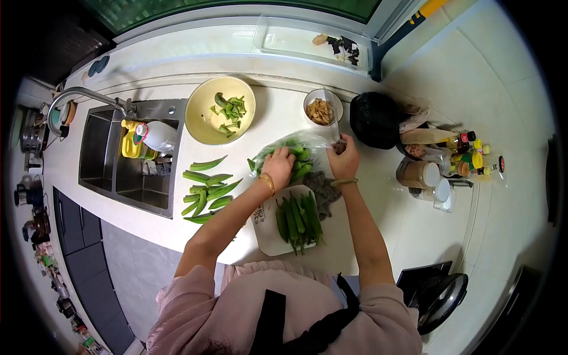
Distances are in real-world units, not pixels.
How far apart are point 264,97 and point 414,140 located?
49.1cm

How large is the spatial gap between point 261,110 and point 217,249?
0.416 m

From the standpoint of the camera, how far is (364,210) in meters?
0.356

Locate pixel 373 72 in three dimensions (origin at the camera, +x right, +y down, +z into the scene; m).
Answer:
(0.227, -0.267, 0.357)

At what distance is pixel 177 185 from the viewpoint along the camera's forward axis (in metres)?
0.523

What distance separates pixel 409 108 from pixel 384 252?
43.3cm

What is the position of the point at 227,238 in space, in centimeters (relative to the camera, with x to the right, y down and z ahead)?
(-10.9, 11.9, 34.0)

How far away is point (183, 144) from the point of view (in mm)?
525

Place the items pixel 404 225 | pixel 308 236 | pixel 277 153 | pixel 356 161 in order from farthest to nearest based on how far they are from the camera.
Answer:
pixel 404 225 > pixel 308 236 > pixel 277 153 > pixel 356 161

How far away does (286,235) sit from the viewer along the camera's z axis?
20.41 inches

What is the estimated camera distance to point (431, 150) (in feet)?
1.535

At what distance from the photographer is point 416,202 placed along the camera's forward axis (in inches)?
21.87

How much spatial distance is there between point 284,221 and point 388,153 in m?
0.425

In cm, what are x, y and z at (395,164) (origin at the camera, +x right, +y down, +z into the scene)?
(40.1, -5.3, 55.7)

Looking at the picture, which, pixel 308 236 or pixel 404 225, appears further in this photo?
pixel 404 225

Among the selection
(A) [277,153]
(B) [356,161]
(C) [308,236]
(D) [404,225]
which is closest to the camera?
(B) [356,161]

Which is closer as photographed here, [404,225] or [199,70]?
[199,70]

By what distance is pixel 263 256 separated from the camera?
0.497 metres

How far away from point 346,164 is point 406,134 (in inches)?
12.17

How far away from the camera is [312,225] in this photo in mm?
486

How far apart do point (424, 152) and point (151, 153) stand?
42.90 inches

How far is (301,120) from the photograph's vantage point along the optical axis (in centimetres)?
53.6
